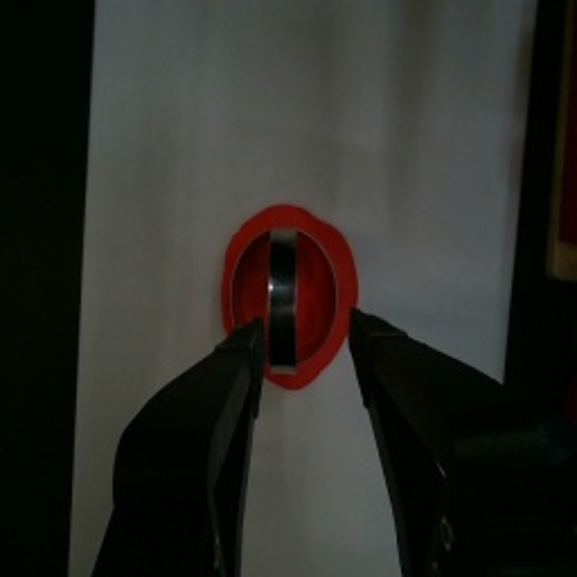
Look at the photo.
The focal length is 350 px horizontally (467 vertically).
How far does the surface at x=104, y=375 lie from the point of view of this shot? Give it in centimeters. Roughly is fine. about 22 cm
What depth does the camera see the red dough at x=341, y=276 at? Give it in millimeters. about 221 mm
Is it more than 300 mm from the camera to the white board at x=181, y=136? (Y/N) N
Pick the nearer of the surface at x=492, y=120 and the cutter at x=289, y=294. the cutter at x=289, y=294
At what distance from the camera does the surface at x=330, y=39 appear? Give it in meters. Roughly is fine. about 0.23 m
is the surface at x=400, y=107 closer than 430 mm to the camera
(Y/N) Y
